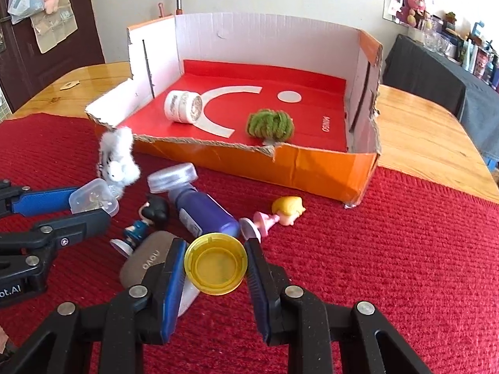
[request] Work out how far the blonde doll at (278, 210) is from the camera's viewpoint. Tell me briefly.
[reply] Somewhere near 6 inches.
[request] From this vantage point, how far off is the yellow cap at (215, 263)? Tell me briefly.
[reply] Around 5 inches.
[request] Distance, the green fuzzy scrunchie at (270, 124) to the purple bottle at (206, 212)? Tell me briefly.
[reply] Straight line: 4 inches.
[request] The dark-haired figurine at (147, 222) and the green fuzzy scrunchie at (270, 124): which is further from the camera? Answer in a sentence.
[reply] The green fuzzy scrunchie is further away.
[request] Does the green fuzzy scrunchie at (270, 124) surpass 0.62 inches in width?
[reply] yep
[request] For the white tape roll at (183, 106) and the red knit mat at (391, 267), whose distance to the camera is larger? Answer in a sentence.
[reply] I think the white tape roll.
